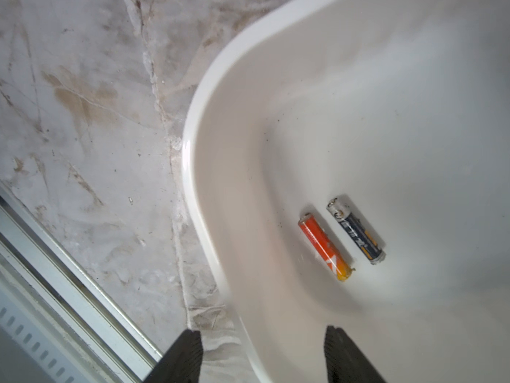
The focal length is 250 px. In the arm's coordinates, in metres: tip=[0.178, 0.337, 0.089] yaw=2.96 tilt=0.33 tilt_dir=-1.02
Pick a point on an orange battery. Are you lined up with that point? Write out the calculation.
Orange battery: pixel (328, 252)
Where the gripper would land: (288, 263)
Gap right in the image ≈ 0.024 m
Gap up in the image ≈ 0.009 m
Image right, in the arm's axes = (cos(yaw), sin(yaw)) = (cos(2.96), sin(2.96)) = (-0.984, 0.181)
Image up, in the arm's axes = (-sin(yaw), cos(yaw)) = (-0.181, -0.984)
Move = gap right × image right + gap up × image up = 0.024 × (-0.984, 0.181) + 0.009 × (-0.181, -0.984) = (-0.025, -0.005) m
New position = tip + move = (0.178, 0.337) + (-0.025, -0.005) = (0.153, 0.332) m
Length of the move = √((-0.025)² + (-0.005)²) = 0.025 m
Lined up (within 0.02 m)? 0.025 ≥ 0.02, so no
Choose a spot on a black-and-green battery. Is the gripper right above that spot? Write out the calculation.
Black-and-green battery: pixel (338, 208)
Where the gripper would land: (288, 263)
Gap right in the image ≈ 0.028 m
Gap up in the image ≈ 0.036 m
Image right, in the arm's axes = (cos(yaw), sin(yaw)) = (cos(2.96), sin(2.96)) = (-0.984, 0.181)
Image up, in the arm's axes = (-sin(yaw), cos(yaw)) = (-0.181, -0.984)
Move = gap right × image right + gap up × image up = 0.028 × (-0.984, 0.181) + 0.036 × (-0.181, -0.984) = (-0.034, -0.030) m
New position = tip + move = (0.178, 0.337) + (-0.034, -0.030) = (0.144, 0.307) m
Length of the move = √((-0.034)² + (-0.030)²) = 0.045 m
Lined up (within 0.02 m)? 0.045 ≥ 0.02, so no
